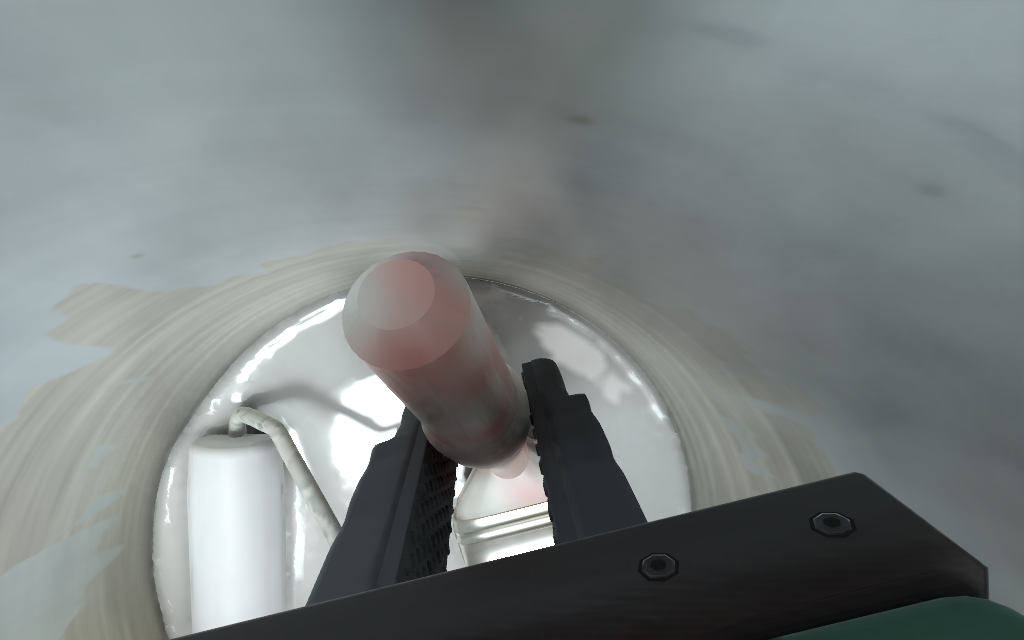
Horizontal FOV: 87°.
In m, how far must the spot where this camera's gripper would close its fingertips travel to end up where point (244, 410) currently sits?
0.10

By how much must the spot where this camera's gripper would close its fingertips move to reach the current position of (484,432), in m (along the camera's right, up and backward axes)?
(0.001, 0.004, 0.063)

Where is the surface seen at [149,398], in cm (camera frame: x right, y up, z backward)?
(-11.7, -2.5, -17.6)

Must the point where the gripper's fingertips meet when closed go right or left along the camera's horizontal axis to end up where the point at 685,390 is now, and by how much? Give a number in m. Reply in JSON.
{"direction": "right", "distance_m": 0.071}

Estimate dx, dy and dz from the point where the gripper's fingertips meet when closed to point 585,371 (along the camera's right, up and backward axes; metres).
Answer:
(0.038, 0.007, -0.042)

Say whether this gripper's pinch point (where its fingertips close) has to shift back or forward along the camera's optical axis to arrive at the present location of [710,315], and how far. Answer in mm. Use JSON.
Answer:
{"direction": "back", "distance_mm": 56}

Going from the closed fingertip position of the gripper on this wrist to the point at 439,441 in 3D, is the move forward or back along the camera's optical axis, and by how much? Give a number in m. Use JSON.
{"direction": "back", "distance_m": 0.052}

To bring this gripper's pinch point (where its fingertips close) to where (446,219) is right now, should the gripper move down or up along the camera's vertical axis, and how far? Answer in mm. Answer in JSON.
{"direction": "up", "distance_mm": 50}

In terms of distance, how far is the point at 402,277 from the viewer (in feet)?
0.27

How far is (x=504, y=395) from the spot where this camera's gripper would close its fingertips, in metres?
0.07

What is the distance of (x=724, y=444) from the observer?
0.641ft

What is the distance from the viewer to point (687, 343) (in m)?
0.16

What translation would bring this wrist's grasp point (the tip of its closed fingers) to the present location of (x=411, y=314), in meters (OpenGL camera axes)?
(-0.007, 0.030, 0.103)

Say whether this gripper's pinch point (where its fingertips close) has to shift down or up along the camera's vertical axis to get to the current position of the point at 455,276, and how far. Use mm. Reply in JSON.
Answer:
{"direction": "up", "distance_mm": 36}

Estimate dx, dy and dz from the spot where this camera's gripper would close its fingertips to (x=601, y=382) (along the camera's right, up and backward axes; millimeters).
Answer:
(45, 3, -44)

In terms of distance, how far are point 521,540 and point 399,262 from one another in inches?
5.82

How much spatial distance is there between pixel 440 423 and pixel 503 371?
17 mm

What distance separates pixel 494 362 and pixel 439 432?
0.94 inches

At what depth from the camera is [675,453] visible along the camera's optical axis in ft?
0.77

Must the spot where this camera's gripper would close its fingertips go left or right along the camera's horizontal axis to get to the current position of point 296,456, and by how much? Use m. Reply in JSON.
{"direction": "left", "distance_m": 0.066}
